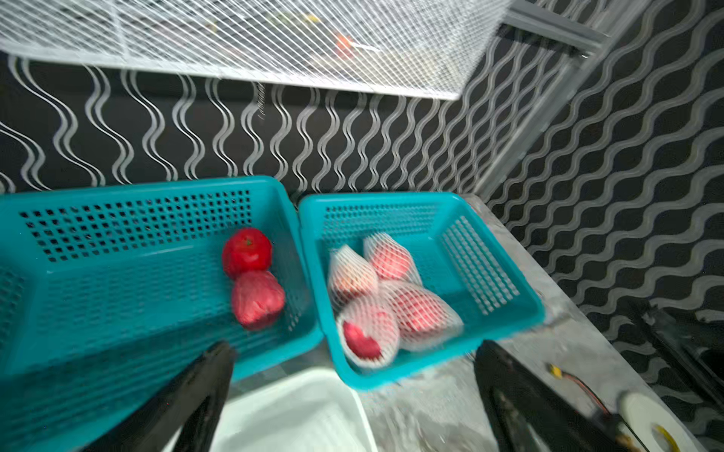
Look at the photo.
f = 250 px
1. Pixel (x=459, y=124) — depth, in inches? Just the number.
21.7
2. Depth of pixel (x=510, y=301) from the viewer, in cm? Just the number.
43.2
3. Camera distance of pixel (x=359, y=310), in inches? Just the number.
12.0
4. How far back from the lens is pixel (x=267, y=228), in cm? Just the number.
42.7
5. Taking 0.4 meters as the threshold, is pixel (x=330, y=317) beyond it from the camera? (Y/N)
N
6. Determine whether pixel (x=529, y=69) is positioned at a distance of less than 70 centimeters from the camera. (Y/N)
Y
